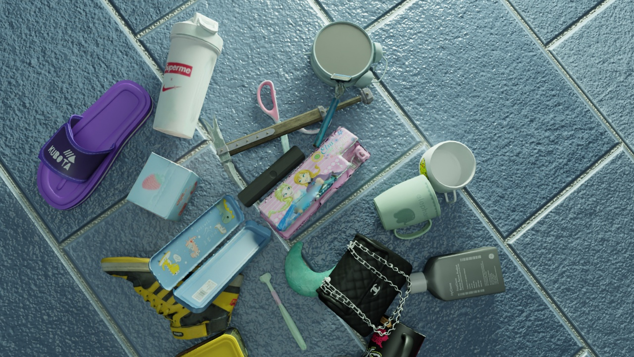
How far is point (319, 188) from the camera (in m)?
0.80
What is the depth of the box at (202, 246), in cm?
77.0
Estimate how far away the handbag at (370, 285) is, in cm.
78.7
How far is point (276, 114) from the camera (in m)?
0.87
